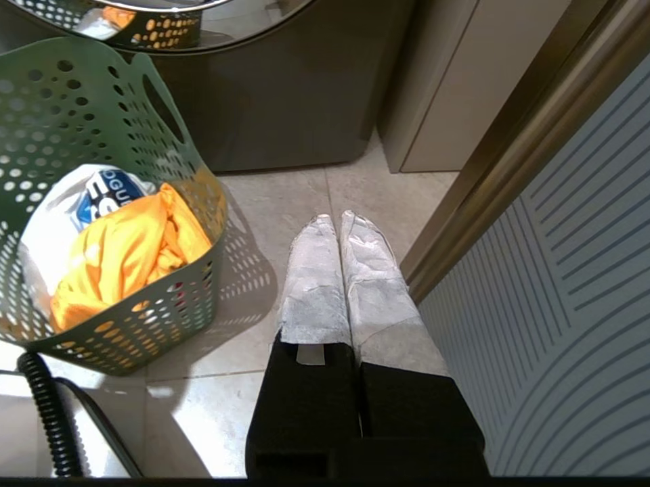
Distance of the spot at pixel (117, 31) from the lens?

0.542 metres.

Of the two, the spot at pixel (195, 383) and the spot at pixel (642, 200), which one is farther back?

The spot at pixel (195, 383).

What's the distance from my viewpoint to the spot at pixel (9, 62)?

0.539 metres.

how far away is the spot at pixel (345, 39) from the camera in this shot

0.635 metres.

